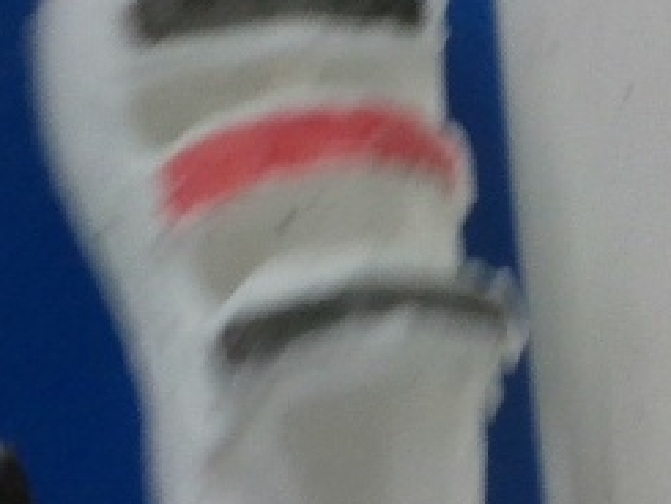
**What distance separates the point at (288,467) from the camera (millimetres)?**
169

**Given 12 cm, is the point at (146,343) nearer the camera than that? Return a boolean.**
false

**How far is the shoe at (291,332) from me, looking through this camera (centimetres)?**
16.4

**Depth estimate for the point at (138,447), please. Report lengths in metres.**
0.192

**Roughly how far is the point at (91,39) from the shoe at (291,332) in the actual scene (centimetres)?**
5.1

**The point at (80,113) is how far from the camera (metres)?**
0.178

